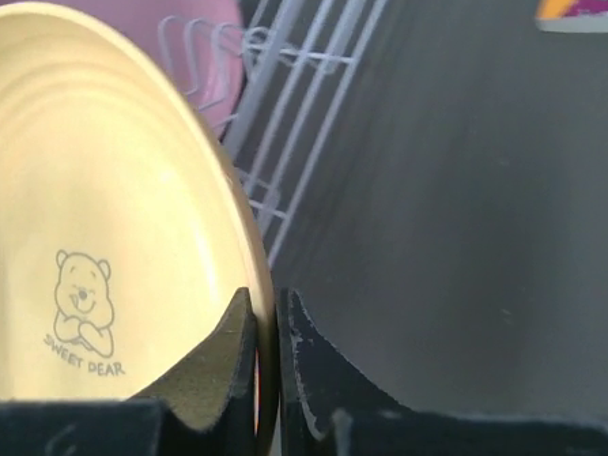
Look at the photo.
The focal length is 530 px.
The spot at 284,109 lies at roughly 0.398 m from the camera.
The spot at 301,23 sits 0.409 m from the camera.
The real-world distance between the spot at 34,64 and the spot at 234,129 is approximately 0.248 m.
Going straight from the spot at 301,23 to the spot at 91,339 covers 0.305 m.
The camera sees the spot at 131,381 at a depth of 0.180 m.
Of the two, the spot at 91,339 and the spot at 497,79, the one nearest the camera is the spot at 91,339.
